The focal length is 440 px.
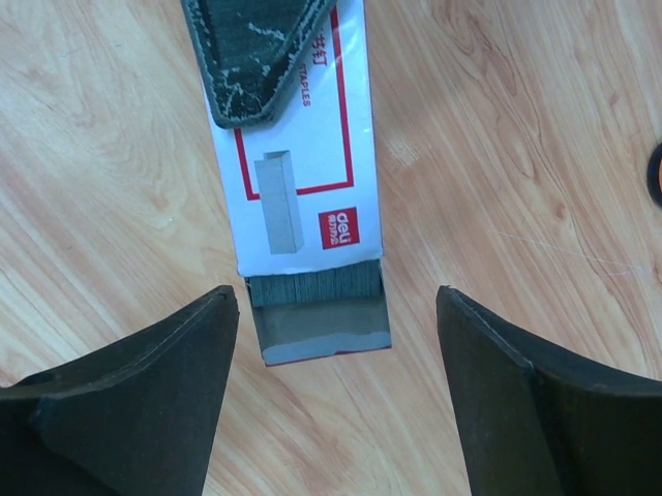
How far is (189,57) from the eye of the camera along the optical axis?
215 mm

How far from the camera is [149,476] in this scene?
0.266 ft

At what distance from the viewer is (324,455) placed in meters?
0.253

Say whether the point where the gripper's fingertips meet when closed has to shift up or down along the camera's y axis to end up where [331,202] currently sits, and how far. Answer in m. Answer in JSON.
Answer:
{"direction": "up", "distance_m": 0.028}

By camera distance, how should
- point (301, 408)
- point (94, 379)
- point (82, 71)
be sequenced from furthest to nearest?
point (301, 408)
point (82, 71)
point (94, 379)

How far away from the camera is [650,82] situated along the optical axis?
29.3 centimetres

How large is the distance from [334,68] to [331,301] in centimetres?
5.8

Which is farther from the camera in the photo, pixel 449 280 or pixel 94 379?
pixel 449 280

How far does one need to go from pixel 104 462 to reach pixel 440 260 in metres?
0.220

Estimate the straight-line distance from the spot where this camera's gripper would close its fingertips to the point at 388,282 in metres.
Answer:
0.111

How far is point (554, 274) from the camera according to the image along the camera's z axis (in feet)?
0.939

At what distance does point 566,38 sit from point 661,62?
0.081 metres

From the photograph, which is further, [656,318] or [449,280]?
[656,318]

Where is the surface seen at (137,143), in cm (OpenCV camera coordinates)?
(-9.2, -5.0, 21.2)

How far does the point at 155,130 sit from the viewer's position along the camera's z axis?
214 mm

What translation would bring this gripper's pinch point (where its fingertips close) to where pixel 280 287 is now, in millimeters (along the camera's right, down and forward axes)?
(-10, -7, -32)

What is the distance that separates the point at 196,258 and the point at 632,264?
0.289 m

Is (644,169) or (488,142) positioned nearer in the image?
(488,142)

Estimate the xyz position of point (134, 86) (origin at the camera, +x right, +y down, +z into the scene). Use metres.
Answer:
(-0.093, -0.077, 0.210)

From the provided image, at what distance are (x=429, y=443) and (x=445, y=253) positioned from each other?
0.386ft

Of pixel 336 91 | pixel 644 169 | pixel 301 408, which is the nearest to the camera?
pixel 336 91

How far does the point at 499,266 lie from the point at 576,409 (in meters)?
0.225

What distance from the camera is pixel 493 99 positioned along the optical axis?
262 mm

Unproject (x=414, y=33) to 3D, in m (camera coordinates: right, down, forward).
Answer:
(0.047, -0.120, 0.245)

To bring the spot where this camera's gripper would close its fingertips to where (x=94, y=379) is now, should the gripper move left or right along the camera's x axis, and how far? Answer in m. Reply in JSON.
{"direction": "left", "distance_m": 0.037}

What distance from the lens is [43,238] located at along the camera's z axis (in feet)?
0.673

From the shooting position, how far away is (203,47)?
0.291 ft
